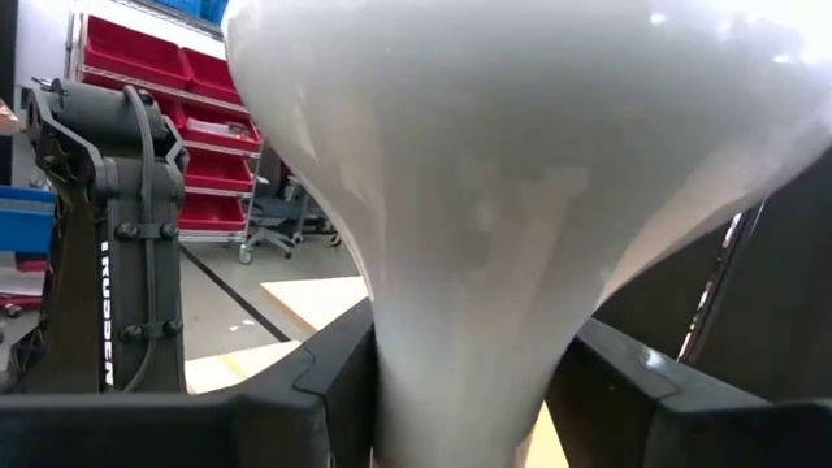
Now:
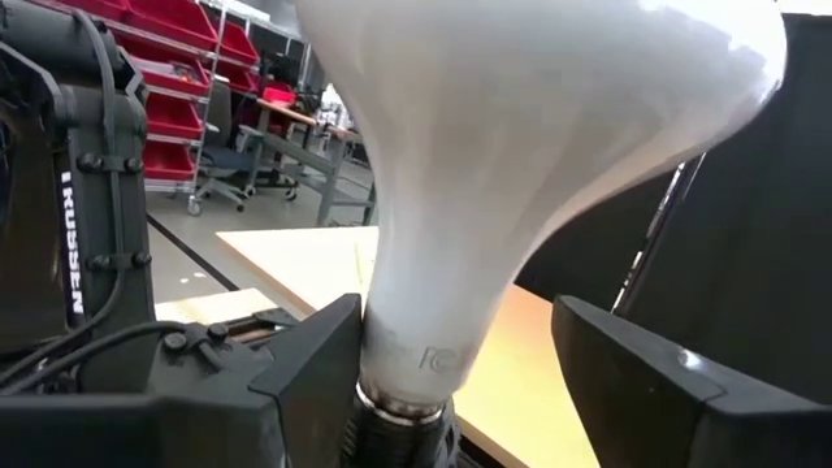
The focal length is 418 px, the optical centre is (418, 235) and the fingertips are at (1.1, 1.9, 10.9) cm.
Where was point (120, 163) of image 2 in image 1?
[155, 230]
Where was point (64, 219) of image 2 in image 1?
[101, 287]
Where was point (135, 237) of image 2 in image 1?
[168, 304]
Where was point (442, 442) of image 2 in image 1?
out of view
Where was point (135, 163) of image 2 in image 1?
[171, 228]
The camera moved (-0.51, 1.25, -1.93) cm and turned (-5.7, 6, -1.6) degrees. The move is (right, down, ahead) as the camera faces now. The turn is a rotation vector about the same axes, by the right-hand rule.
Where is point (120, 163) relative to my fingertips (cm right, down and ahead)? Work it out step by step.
Same point in image 1: (155, 230)
Lens distortion: small
Without the rotation = (155, 230) rotated by (5.7, -6, 1.6) degrees = (88, 178)
Disparity in x = 88 - 120 = -32 px
Pixels from centre = 88 - 418 = -330 px
Depth = (focal length · move right - pixels from centre · move ahead) / disparity = (418 · (-0.51) - (-330) · (-1.93)) / (-32) = (-213.18 - 636.9) / (-32) = -850.08 / (-32) = 26.6 cm
Right of the camera ≈ -19.3 cm
Down from the camera ≈ -4.7 cm
Offset = (right, down, depth) - fingertips = (-19.3, -4.7, 26.6) - (1.1, 1.9, 10.9) = (-20.4, -6.6, 15.7) cm
Between the fingers? no
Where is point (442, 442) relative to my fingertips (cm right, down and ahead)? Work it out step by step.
Same point in image 1: out of view, so can't triangulate
Depth ≈ 11.3 cm
Right of the camera = (x - centre x) · depth / focal length = (442 - 418) · 11.3 / 418 = 0.6 cm
Down from the camera = (y - centre y) · depth / focal length = (442 - 235) · 11.3 / 418 = 5.6 cm
Offset = (right, down, depth) - fingertips = (0.6, 5.6, 11.3) - (1.1, 1.9, 10.9) = (-0.5, 3.7, 0.4) cm
Between the fingers? no
